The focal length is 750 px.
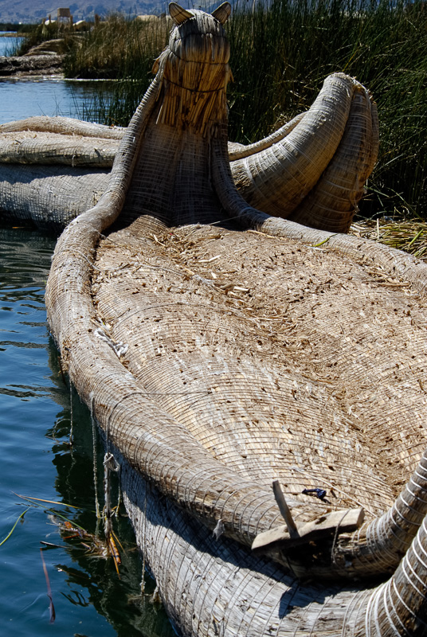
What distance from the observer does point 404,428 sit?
282 centimetres

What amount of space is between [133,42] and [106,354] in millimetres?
9632

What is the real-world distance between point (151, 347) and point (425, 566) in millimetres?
1832

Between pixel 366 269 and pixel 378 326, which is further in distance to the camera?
pixel 366 269

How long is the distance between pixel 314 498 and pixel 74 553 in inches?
42.1

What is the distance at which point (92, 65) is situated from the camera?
2069 cm

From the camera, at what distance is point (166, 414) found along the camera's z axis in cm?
255

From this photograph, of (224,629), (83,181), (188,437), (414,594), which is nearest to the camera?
(414,594)

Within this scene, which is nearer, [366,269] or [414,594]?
[414,594]

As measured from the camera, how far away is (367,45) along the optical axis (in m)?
7.16

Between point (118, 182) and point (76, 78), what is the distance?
1750cm

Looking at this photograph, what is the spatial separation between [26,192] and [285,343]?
14.4 ft

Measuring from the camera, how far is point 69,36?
2561 centimetres

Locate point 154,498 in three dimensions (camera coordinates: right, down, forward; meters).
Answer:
(-0.19, 0.58, 2.42)

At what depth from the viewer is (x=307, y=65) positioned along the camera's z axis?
754 centimetres

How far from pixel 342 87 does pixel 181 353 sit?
3.09m

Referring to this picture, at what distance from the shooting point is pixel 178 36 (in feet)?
15.9

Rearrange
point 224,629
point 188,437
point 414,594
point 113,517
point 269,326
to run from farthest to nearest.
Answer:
point 269,326
point 113,517
point 188,437
point 224,629
point 414,594

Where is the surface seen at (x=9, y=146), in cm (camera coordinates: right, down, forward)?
(-193, -163, 705)

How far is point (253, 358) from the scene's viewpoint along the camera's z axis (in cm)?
314

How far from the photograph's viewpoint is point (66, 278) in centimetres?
391

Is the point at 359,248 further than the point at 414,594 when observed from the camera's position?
Yes

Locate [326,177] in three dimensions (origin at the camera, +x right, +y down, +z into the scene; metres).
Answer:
(0.84, -1.06, 5.57)
